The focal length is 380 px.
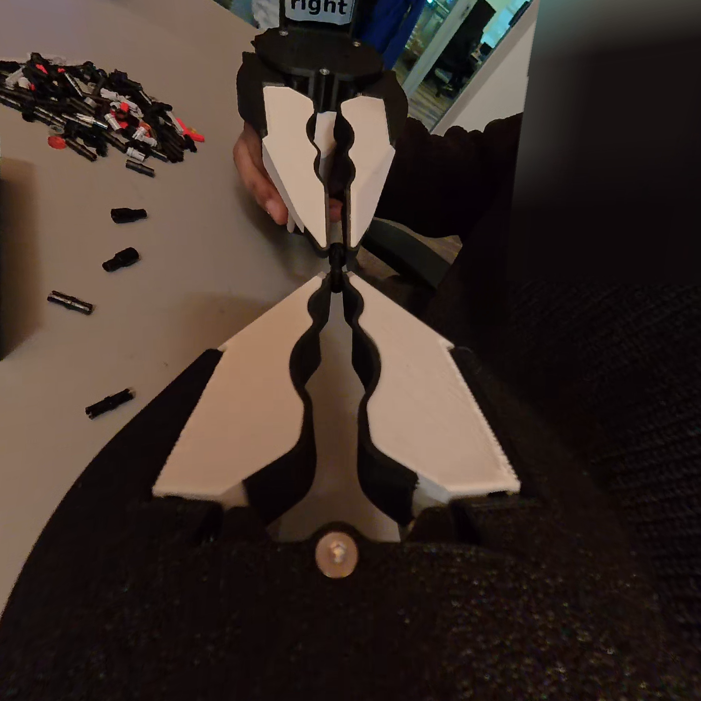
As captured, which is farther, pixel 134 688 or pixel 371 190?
pixel 371 190

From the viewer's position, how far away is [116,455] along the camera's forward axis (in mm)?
70

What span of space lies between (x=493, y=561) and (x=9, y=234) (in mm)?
220

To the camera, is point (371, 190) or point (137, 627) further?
point (371, 190)

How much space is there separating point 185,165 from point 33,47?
0.124 metres

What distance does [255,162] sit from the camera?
21.5 cm

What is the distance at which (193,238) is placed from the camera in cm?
22.4

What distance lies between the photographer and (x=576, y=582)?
0.188 feet

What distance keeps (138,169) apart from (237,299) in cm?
10.7

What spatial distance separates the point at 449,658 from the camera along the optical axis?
0.047 metres

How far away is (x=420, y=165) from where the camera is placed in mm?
325

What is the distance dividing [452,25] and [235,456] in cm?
429.7

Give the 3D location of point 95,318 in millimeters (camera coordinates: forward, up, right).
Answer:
(166, 16, -115)

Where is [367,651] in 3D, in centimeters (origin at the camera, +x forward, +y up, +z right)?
(4.7, -3.4, 0.2)

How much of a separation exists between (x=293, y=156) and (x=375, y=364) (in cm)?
12.0

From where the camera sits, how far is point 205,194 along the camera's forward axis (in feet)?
0.825

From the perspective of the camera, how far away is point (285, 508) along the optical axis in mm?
79

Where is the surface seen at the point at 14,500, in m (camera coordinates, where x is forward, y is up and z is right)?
(0.123, -0.047, -0.108)

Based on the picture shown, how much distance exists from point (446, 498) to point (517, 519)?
1.1cm

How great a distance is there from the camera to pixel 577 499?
0.219ft
